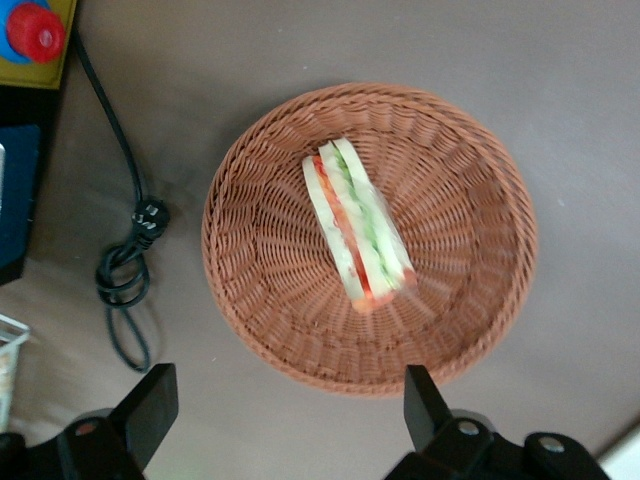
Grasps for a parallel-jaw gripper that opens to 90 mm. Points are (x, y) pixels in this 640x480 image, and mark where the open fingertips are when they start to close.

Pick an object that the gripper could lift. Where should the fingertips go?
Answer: [[324, 281], [415, 223]]

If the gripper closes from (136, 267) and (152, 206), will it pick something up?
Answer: No

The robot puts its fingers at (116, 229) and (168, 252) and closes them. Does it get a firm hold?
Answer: Yes

